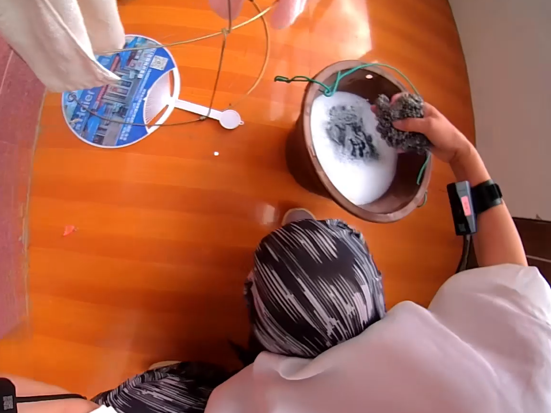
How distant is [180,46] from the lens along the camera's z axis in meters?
0.56

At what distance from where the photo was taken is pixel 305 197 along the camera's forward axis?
2.207ft

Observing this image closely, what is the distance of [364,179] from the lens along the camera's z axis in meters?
0.55

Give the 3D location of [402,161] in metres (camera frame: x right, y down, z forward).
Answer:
(0.265, -0.095, 0.564)

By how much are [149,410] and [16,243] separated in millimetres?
468

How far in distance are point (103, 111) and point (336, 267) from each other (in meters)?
0.55

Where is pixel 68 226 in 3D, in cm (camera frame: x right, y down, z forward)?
(-42.1, 3.6, 49.8)

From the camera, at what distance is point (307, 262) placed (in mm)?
231

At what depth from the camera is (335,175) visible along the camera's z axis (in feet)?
1.75

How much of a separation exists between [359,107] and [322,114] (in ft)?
0.30

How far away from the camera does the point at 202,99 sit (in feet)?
1.89

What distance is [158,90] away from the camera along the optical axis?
54.8 cm

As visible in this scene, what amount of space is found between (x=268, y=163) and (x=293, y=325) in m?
0.45

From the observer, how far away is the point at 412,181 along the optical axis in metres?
0.54

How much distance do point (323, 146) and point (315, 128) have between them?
0.114 ft

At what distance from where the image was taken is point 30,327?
449 millimetres

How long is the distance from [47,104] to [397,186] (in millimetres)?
822

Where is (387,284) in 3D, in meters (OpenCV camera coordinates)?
(0.289, 0.185, 0.685)
